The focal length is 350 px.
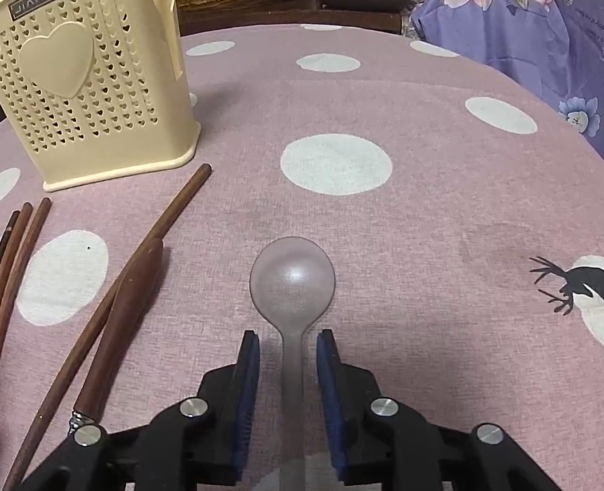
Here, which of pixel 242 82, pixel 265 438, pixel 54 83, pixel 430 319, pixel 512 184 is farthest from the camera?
pixel 242 82

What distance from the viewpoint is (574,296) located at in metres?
0.143

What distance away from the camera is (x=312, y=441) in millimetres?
112

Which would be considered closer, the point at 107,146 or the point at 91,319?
the point at 91,319

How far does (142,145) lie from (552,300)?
26.4 cm

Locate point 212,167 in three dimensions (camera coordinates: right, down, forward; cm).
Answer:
(-6.0, -5.3, 22.6)

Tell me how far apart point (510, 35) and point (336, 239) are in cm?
68.5

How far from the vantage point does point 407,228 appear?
17.9 cm

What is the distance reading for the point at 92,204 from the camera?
210mm

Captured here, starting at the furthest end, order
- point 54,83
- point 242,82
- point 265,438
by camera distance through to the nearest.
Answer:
point 242,82 → point 54,83 → point 265,438

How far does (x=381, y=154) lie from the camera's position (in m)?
0.227

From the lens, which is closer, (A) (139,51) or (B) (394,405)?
(B) (394,405)

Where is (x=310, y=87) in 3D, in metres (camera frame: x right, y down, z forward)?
(0.009, -0.150, 0.309)

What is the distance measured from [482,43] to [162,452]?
770 mm

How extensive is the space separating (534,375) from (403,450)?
0.097 meters

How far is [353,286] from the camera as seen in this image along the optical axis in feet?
0.516

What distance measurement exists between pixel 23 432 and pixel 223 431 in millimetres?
122

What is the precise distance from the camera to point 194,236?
18.4cm

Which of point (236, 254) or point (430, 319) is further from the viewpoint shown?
point (236, 254)

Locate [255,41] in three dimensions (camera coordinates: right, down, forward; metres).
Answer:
(-0.064, -0.294, 0.442)

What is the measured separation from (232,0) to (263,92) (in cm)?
55.3

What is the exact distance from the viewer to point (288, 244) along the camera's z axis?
171mm

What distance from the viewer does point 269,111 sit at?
0.910 feet
